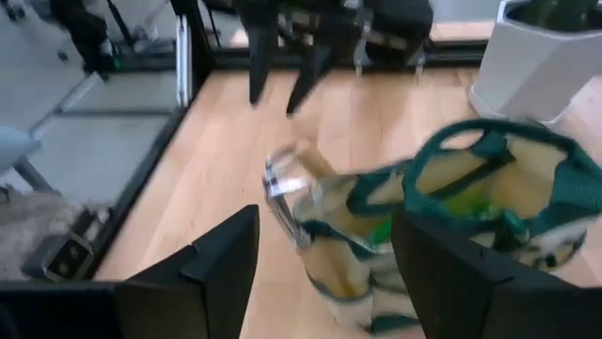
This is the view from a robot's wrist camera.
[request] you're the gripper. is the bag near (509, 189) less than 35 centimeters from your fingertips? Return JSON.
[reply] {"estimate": true}
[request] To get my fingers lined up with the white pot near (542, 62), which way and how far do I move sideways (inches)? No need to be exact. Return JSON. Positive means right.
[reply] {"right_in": 11}
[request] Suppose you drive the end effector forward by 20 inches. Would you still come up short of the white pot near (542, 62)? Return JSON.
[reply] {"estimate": false}
